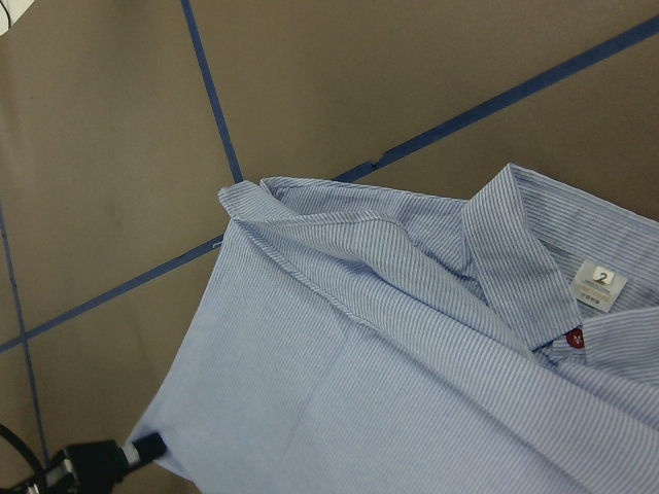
* **real distance the point at (81, 210) to the point at (549, 415):** 52.2 cm
* **lens-to-point at (143, 471) distance:** 49.6 cm
* **the point at (81, 210) observed depth:** 55.7 cm
* **camera depth of the point at (95, 412):** 53.8 cm
* **distance camera to the point at (46, 397):** 58.5 cm
* **the point at (549, 415) vs the point at (146, 351) nearer:** the point at (549, 415)
